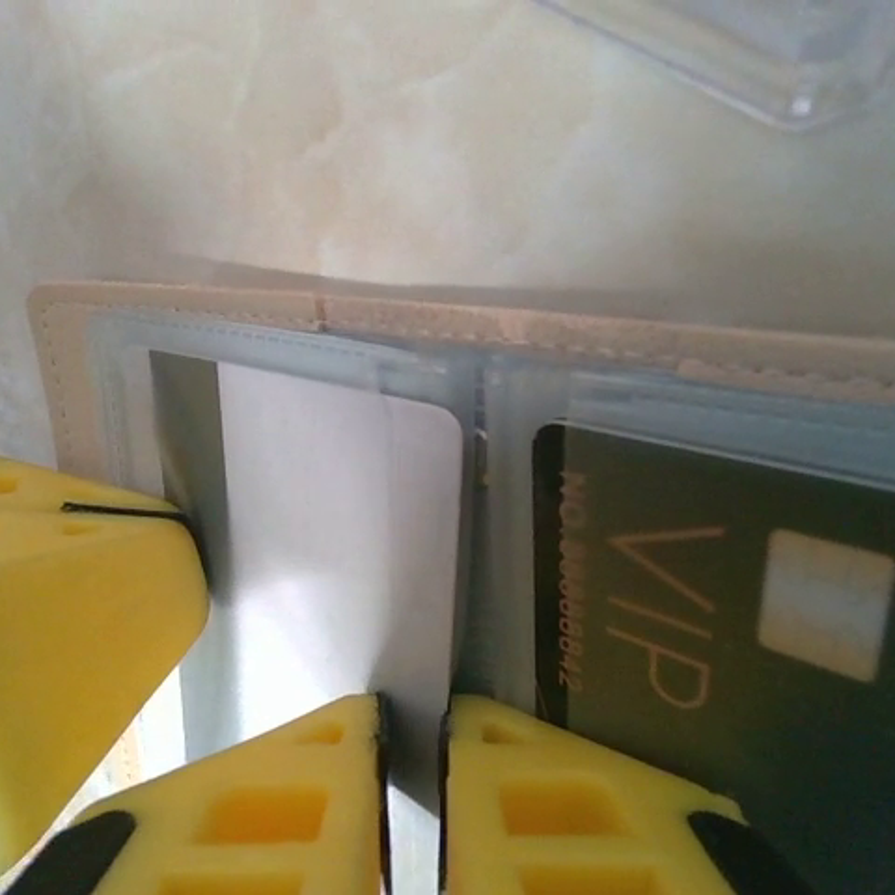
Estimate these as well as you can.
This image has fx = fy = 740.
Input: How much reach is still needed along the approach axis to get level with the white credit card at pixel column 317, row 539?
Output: 0.5 inches
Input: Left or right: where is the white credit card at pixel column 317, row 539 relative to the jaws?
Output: left
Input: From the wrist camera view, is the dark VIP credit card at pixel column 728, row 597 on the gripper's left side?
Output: no
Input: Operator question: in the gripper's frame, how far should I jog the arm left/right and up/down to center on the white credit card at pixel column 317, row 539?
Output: left by 0.5 inches, then up by 0.8 inches
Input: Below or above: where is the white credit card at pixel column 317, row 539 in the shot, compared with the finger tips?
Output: above
